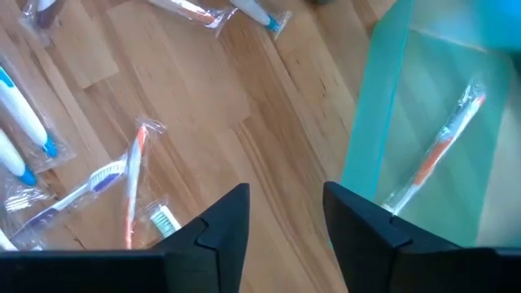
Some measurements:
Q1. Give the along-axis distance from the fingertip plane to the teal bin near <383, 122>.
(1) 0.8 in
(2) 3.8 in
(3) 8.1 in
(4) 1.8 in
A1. 2

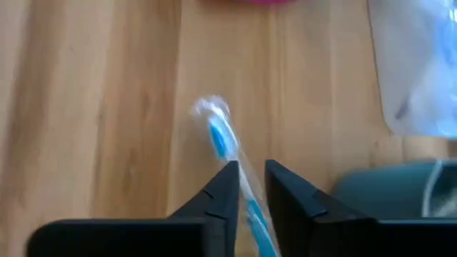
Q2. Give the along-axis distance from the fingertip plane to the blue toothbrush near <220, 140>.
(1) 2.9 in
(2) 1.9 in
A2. 2

